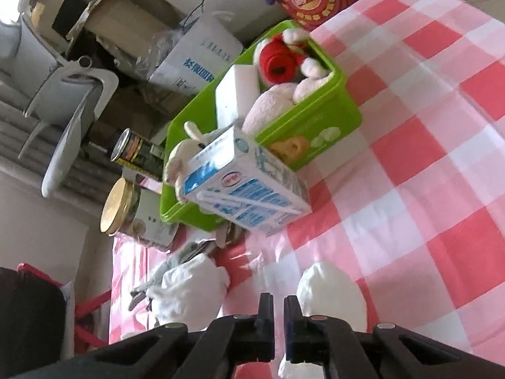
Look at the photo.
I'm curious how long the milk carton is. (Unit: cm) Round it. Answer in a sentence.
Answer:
Taking its longest dimension, the milk carton measures about 11 cm.
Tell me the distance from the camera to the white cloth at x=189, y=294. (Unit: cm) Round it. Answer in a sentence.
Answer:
From the viewpoint of this photo, the white cloth at x=189, y=294 is 29 cm away.
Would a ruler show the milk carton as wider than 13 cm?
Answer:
nope
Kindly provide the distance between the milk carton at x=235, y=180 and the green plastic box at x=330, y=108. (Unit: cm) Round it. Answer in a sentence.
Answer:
The segment joining the milk carton at x=235, y=180 and the green plastic box at x=330, y=108 has a length of 11 cm.
